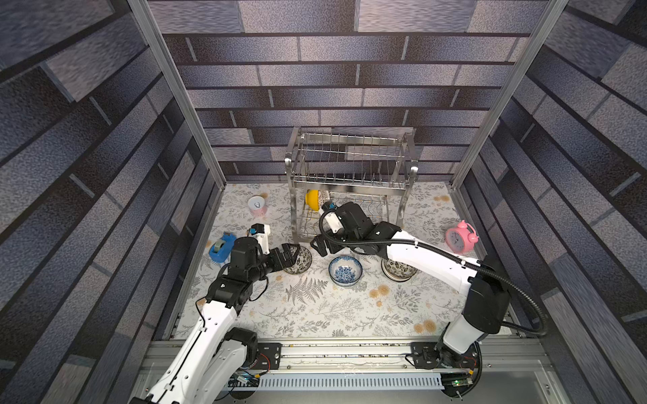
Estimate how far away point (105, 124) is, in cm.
60.8
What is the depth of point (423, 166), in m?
1.213
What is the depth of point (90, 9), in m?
0.571
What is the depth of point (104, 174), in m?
0.602
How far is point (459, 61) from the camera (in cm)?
84.6
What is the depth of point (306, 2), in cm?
72.5
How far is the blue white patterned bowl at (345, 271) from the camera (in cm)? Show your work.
True span ≈ 12.0 cm
Endpoints: (328, 271), (362, 271)
Span in the image = 362 - 328 = 34 px
Focal length ≈ 240 px
Distance from the camera = focal length × true span / span in the image = 240 × 12.0 / 34 = 84.7 cm
